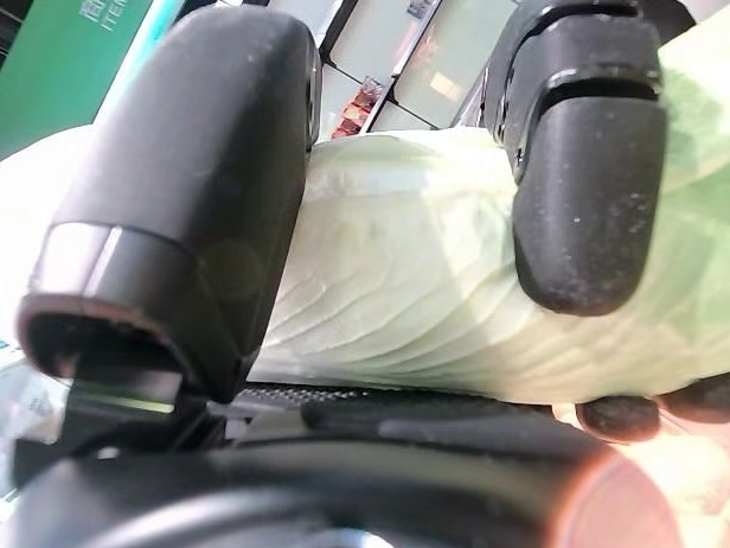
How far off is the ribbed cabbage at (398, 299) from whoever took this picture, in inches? The ribbed cabbage at (398, 299) sits about 3in away.
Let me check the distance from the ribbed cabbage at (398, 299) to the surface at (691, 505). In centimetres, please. Estimated: 43cm.
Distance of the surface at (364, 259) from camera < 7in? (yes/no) Yes
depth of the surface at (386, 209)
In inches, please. 3in.
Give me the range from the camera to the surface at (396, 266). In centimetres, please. 9cm, roughly.
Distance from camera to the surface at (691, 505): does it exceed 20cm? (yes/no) Yes
